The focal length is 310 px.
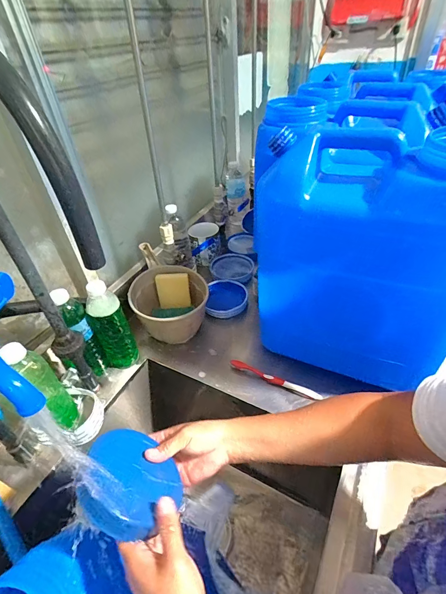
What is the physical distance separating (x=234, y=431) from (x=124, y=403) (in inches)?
16.90

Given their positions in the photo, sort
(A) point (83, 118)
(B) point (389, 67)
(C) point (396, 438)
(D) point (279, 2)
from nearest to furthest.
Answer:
1. (C) point (396, 438)
2. (A) point (83, 118)
3. (D) point (279, 2)
4. (B) point (389, 67)

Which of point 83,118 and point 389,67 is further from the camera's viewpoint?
point 389,67

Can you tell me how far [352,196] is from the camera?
412mm

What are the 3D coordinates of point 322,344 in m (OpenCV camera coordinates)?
(0.181, 0.087, 0.569)

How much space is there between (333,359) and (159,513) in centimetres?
38.9

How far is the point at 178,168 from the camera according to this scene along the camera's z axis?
1.029 meters

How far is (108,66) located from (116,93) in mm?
65

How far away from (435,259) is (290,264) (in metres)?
0.187

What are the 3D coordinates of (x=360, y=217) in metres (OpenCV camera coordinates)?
(0.176, -0.101, 0.399)

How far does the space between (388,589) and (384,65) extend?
6.721 ft

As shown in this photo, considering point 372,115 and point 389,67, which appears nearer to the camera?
point 372,115

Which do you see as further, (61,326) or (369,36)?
(369,36)

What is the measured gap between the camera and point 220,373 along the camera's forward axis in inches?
25.52

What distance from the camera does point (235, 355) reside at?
67.8 centimetres

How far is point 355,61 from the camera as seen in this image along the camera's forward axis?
1611 millimetres

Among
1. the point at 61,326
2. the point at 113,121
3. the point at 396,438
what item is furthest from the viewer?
the point at 113,121

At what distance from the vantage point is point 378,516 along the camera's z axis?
1.429 ft

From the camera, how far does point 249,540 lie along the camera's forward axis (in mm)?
724

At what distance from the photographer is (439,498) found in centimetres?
26.3

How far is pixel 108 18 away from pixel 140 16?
382 mm

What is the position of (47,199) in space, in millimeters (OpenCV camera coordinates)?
(-342, -189, 610)

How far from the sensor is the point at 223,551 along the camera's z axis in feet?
2.345
